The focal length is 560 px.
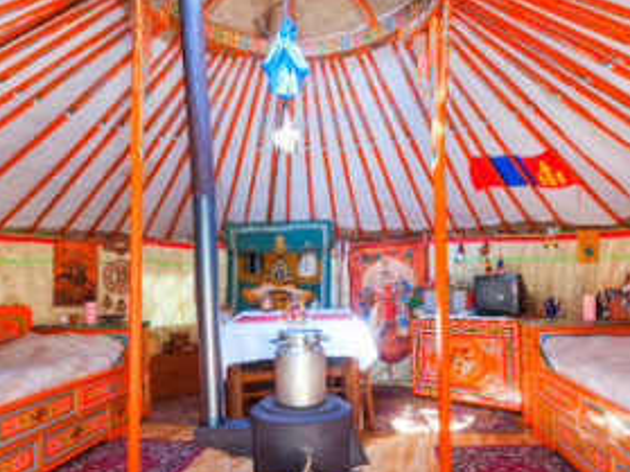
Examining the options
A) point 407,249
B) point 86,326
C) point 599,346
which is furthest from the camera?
point 407,249

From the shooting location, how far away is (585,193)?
5.46 meters

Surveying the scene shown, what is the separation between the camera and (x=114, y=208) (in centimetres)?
592

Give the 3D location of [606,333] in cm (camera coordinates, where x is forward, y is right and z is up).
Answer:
(520, 271, -91)

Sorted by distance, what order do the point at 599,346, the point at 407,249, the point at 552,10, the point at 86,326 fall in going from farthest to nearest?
the point at 407,249 → the point at 86,326 → the point at 599,346 → the point at 552,10

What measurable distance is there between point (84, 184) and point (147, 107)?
113 centimetres

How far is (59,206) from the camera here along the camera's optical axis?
543 centimetres

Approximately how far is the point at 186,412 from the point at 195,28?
3871 mm

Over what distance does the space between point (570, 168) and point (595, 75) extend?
167 centimetres

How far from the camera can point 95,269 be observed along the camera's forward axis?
6227 mm

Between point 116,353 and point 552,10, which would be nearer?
point 552,10

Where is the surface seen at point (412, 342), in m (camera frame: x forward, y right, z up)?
(6.48, 1.13, -1.25)

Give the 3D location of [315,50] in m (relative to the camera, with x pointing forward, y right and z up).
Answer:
(4.20, 0.00, 1.37)

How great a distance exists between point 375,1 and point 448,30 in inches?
28.3

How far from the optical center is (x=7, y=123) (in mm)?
4034

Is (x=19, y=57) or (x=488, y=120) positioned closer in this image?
(x=19, y=57)

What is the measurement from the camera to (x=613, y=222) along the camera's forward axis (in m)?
5.76

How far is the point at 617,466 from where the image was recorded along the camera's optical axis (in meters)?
3.40

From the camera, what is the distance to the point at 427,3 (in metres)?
3.53

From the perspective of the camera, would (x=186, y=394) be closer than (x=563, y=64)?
No

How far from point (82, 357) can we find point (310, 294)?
322cm

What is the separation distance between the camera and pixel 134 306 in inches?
131

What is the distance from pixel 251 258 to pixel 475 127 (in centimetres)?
352
